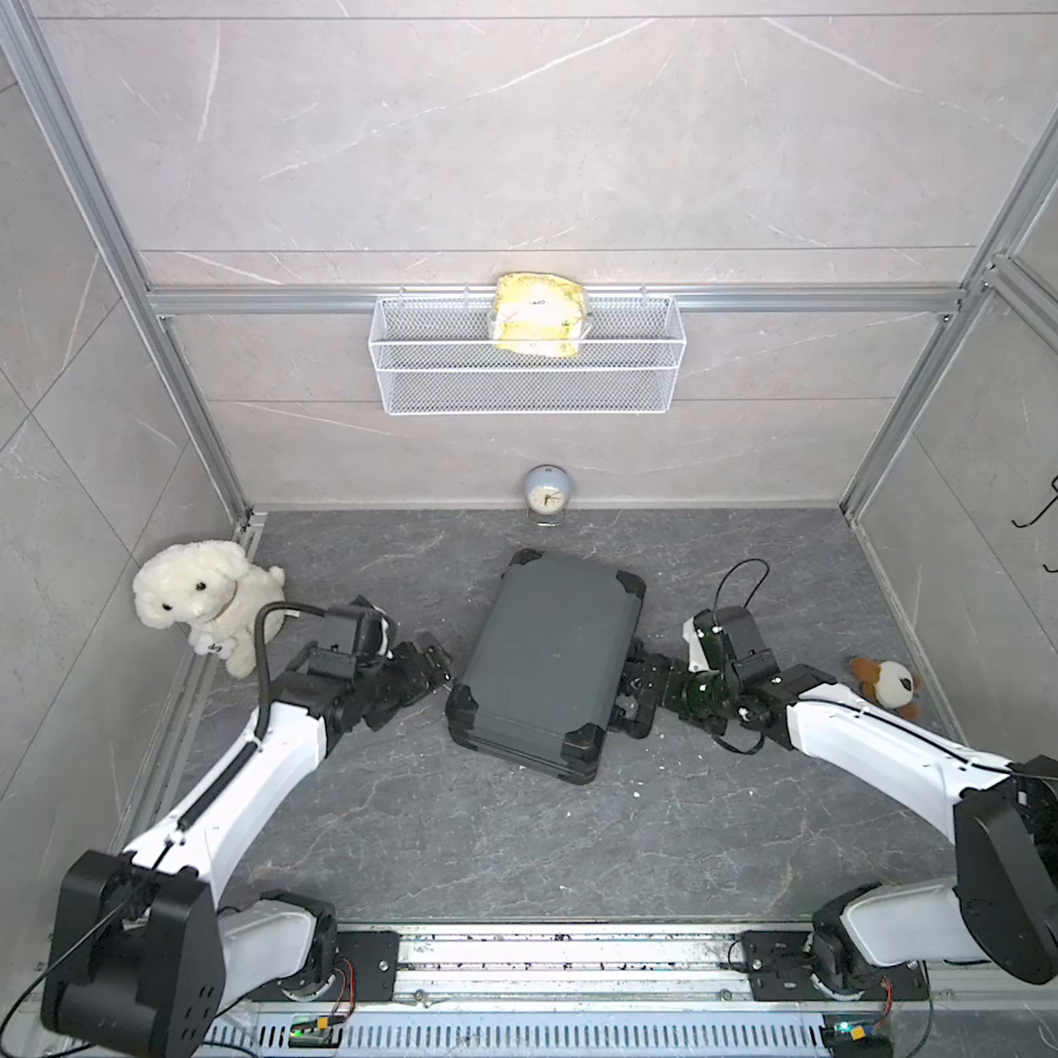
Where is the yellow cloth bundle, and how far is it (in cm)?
(536, 312), 87.1 cm
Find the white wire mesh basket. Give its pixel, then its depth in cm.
(426, 353), 91.8 cm
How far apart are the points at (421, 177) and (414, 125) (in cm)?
5.6
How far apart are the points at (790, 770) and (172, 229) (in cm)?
113.9
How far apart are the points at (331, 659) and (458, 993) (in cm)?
42.6
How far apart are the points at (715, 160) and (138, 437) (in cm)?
89.0
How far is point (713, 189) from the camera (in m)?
0.83
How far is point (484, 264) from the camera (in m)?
0.92
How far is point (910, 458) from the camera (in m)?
1.12
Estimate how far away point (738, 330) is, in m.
0.99
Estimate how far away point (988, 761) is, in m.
0.48
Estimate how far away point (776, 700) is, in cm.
62.6
